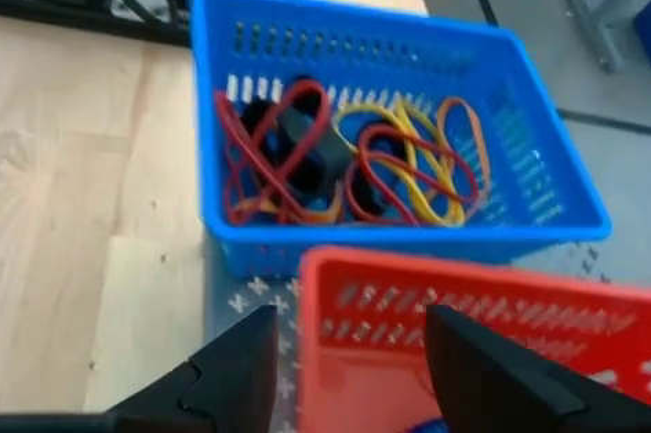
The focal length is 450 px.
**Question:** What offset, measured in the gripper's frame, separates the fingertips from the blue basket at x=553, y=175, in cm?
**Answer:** 9.3 cm to the right, then 1.8 cm up, then 9.0 cm forward

